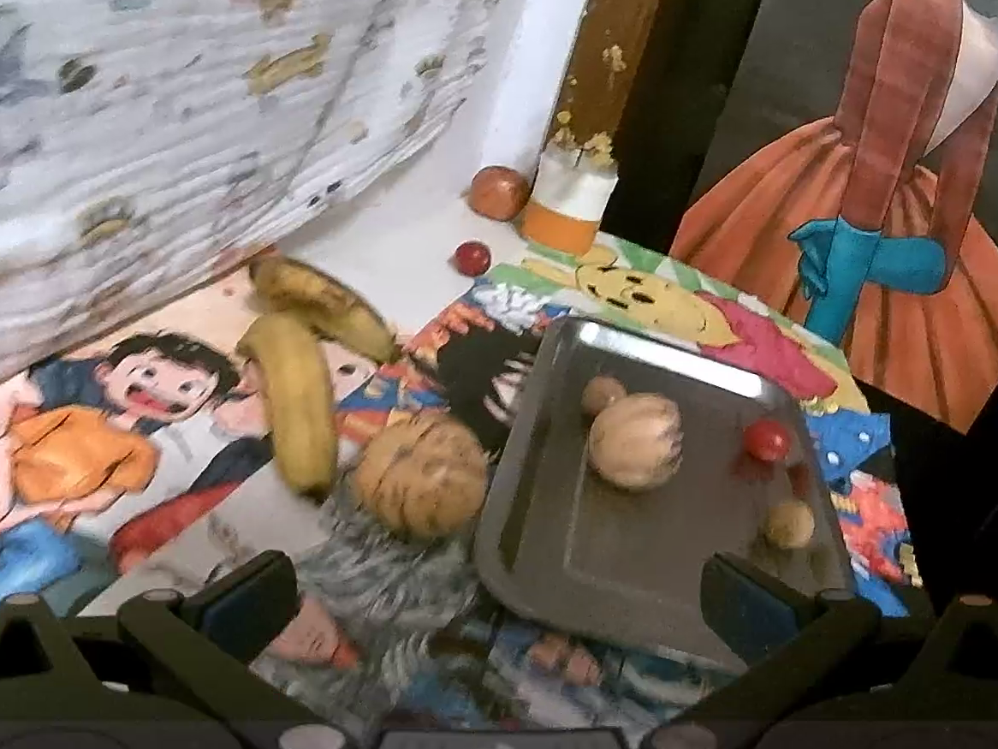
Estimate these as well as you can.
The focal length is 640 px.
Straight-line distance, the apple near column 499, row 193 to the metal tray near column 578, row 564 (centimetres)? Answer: 49.5 centimetres
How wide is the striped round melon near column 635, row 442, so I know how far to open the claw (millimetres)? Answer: 51 millimetres
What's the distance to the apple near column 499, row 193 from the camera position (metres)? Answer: 0.677 metres
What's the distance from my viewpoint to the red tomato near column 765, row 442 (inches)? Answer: 15.7 inches
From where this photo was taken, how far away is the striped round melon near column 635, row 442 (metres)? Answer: 0.327 metres
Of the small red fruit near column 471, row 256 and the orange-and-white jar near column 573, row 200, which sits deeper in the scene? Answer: the orange-and-white jar
